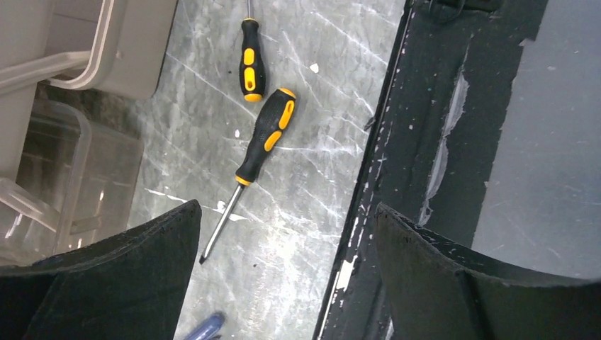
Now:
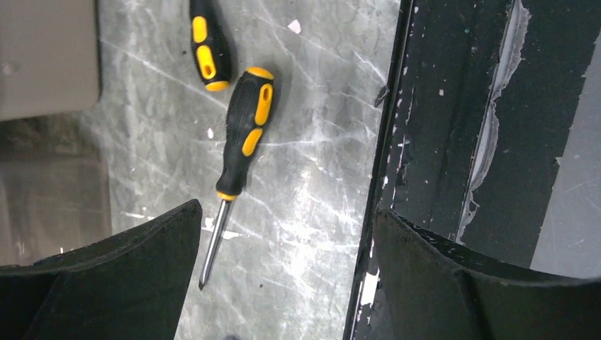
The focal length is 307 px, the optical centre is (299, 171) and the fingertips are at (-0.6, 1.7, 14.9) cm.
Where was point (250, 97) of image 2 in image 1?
[279, 107]
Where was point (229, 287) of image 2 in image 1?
[226, 265]
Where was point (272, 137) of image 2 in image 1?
[285, 143]
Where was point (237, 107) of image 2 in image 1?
[268, 112]
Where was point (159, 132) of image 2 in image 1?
[195, 127]
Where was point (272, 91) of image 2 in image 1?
[293, 107]
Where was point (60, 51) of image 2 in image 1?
[145, 53]
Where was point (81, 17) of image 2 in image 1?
[161, 34]
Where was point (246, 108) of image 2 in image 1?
[274, 114]
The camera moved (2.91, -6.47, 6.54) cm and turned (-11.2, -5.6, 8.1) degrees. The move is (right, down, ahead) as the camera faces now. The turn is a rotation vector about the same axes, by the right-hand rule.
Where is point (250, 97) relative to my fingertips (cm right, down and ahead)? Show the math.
In image 1: (279, 107)
Lens distortion: small
Without the rotation = (279, 107) rotated by (11.2, 5.6, -8.1) degrees = (295, 43)
Disparity in y = 43 − 97 = -54 px
Pixels from centre = 43 − 171 = -128 px
Depth = (focal length × move down − pixels from centre × move ahead) / disparity = (307 × (-6.47) − (-128) × 6.54) / (-54) = (-1986.29 − (-837.12)) / (-54) = -1149.17 / (-54) = 21.3 cm
Right of the camera = (x − centre x) × depth / focal length = (250 − 299) × 21.3 / 307 = -3.4 cm
Down from the camera = (y − centre y) × depth / focal length = (97 − 171) × 21.3 / 307 = -5.1 cm
Offset = (right, down, depth) − fingertips = (-3.4, -5.1, 21.3) − (-0.6, 1.7, 14.9) = (-2.8, -6.8, 6.4) cm
Between the fingers? no
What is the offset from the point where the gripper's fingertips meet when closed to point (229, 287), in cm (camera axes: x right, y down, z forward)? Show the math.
In image 1: (226, 265)
Lens distortion: small
Without the rotation = (226, 265) rotated by (11.2, 5.6, -8.1) degrees = (268, 208)
Disparity in y = 208 − 287 = -79 px
Pixels from centre = 208 − 171 = 37 px
Depth = (focal length × move down − pixels from centre × move ahead) / disparity = (307 × (-6.47) − 37 × 6.54) / (-79) = (-1986.29 − 241.98) / (-79) = -2228.27 / (-79) = 28.2 cm
Right of the camera = (x − centre x) × depth / focal length = (229 − 299) × 28.2 / 307 = -6.4 cm
Down from the camera = (y − centre y) × depth / focal length = (287 − 171) × 28.2 / 307 = 10.7 cm
Offset = (right, down, depth) − fingertips = (-6.4, 10.7, 28.2) − (-0.6, 1.7, 14.9) = (-5.8, 9.0, 13.3) cm
Between the fingers? no
